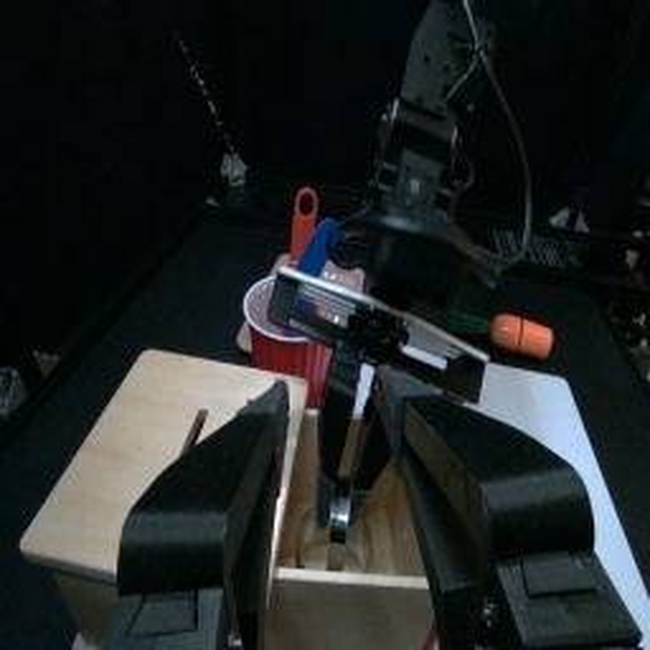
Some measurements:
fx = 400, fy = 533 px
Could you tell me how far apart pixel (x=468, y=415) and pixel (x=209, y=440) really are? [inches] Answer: Around 2.6 in.
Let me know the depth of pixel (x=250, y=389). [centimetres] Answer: I'd estimate 31.2 cm.
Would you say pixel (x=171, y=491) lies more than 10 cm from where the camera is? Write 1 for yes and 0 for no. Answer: 0
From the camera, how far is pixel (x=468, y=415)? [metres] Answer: I'd estimate 0.101 m.
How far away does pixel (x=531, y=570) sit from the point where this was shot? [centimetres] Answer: Estimated at 7.1 cm.
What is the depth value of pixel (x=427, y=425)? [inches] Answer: 3.9 in.
